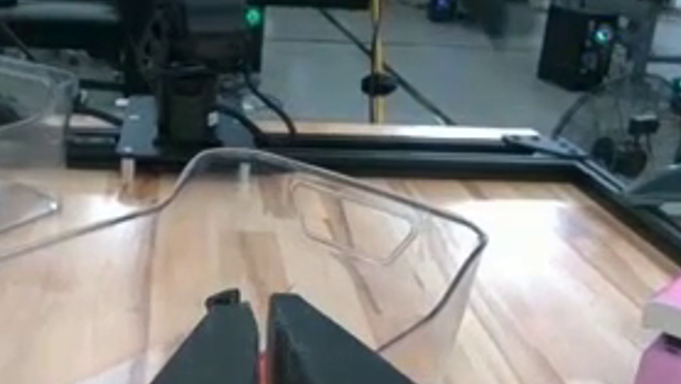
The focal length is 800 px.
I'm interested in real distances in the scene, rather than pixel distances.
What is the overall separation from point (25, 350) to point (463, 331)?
263mm

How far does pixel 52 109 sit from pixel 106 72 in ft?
2.159

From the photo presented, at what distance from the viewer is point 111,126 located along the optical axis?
78.1 centimetres

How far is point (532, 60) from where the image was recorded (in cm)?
570.5

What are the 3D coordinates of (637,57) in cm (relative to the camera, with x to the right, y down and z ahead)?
(161.7, -74.8, 482.3)

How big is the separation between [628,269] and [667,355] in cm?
22.6

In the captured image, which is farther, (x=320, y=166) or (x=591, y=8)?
(x=591, y=8)

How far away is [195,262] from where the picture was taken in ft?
1.830

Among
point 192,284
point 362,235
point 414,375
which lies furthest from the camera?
point 362,235

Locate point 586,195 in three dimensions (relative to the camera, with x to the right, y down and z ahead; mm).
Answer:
(215, 3, 771)

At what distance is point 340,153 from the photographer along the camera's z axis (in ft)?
2.551

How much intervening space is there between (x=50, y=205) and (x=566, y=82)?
4.812 meters

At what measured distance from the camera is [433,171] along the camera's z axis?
78.2 centimetres

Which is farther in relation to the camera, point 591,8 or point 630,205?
point 591,8

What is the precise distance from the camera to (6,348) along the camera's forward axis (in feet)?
1.390

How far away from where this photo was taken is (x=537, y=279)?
0.591m

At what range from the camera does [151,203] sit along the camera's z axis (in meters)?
0.647

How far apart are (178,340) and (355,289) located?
5.42 inches

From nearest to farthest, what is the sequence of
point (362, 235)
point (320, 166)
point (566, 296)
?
point (566, 296) < point (362, 235) < point (320, 166)

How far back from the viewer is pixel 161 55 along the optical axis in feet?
2.281

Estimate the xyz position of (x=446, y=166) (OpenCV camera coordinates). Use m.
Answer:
(0.095, -0.024, 0.785)

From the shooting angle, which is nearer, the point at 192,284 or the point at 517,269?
the point at 192,284
